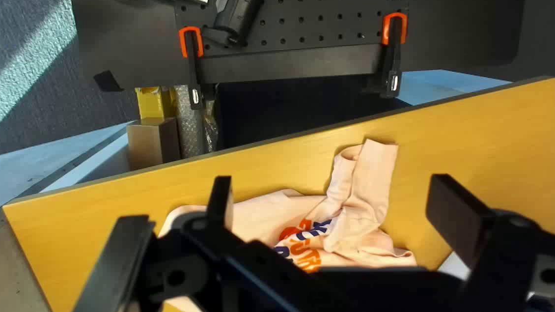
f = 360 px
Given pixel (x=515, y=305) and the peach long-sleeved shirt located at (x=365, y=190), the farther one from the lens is the peach long-sleeved shirt located at (x=365, y=190).
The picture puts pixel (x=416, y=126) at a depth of 0.57 m.
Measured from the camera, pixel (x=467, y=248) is 0.13 m away.
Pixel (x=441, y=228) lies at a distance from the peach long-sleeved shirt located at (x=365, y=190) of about 0.44 m.
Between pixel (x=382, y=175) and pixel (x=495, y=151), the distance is 0.18 m.
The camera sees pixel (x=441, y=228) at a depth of 0.15 m.
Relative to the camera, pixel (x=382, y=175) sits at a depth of 0.58 m.
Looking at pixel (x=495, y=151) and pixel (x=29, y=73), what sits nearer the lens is pixel (x=495, y=151).
